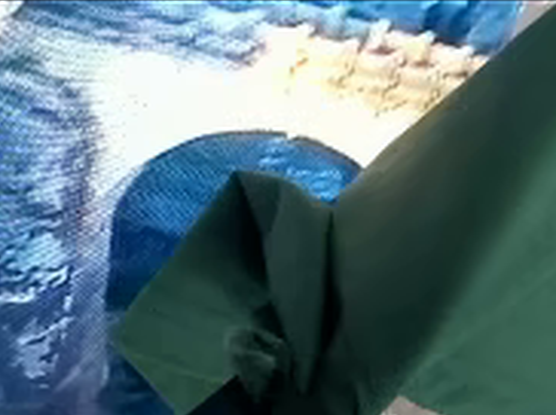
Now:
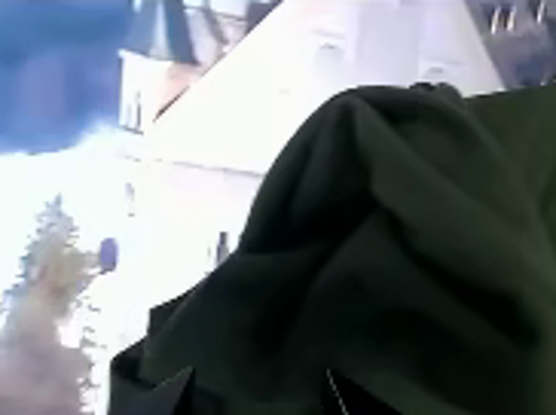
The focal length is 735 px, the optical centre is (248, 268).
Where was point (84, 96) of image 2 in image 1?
out of view
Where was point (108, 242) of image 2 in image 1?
out of view
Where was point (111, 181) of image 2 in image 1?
out of view
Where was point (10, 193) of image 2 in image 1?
out of view
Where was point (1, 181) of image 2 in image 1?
out of view
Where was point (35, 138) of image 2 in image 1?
out of view
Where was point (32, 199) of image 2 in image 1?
out of view
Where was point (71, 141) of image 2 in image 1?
out of view
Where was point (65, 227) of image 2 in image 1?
out of view
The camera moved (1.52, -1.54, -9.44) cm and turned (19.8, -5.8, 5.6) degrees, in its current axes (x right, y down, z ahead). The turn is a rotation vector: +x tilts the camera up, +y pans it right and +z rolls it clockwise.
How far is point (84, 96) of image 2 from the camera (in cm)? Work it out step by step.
Match in image 1: out of view, so can't triangulate
Estimated depth ~ 29.2 cm
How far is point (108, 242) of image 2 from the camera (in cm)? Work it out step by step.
Match in image 1: out of view, so can't triangulate
Estimated depth ~ 30.5 cm
